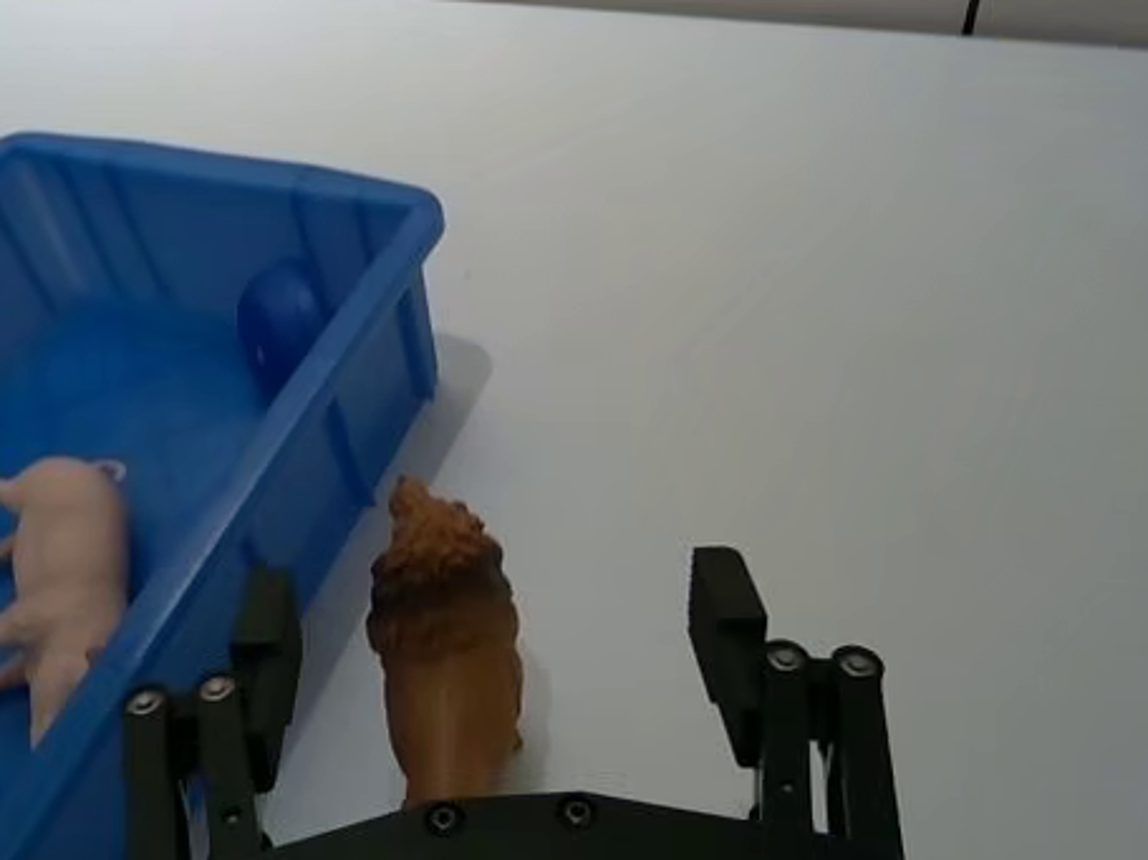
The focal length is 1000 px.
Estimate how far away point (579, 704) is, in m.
0.259
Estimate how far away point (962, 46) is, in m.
0.464
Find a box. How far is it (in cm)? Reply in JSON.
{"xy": [220, 167], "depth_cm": 32.9}
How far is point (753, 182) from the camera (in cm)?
40.8
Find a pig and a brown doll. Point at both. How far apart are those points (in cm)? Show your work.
Pig: pixel (49, 566), depth ≈ 26.8 cm
Brown doll: pixel (440, 634), depth ≈ 21.1 cm
Gap across the image ≈ 10.7 cm
Depth gap = 26.8 - 21.1 = 5.7 cm
Total distance = √(gap across the image² + depth gap²) = √(10.7² + 5.7²) = 12.1 cm
